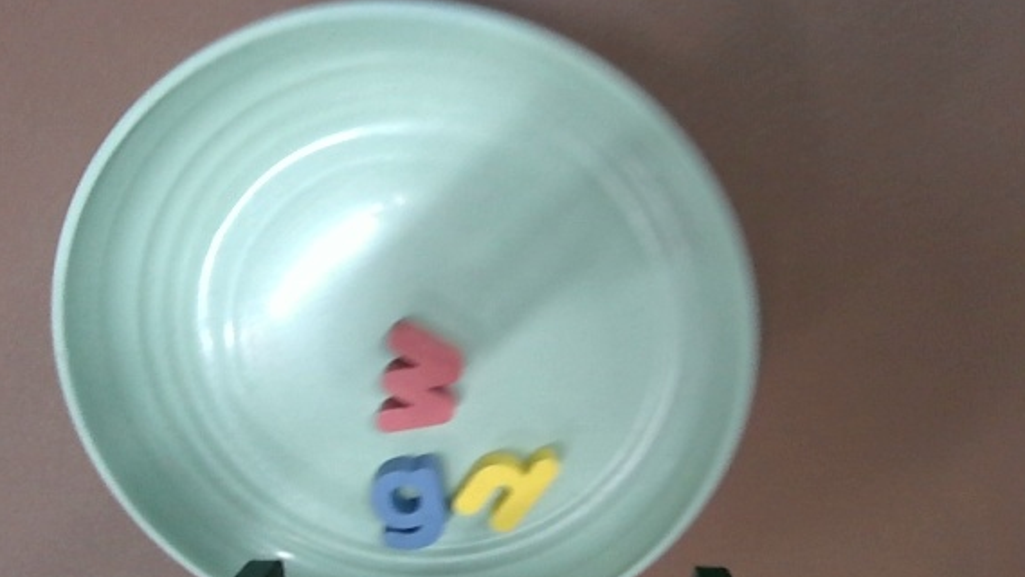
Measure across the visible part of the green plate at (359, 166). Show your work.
Actual size ~ 19.7 cm
Edge pixels: (90, 168), (723, 472)
Apparent size = sqrt((723 - 90)**2 + (472 - 168)**2) = 702 px
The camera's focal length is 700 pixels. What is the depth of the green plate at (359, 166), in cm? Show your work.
Depth = focal length * actual size / apparent size = 700 * 19.7 / 702 = 19.6 cm
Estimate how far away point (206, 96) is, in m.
0.179
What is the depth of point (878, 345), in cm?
23.4
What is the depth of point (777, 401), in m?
0.239
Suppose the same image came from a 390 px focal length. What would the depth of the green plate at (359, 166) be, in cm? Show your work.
Depth = focal length * actual size / apparent size = 390 * 19.7 / 702 = 10.9 cm
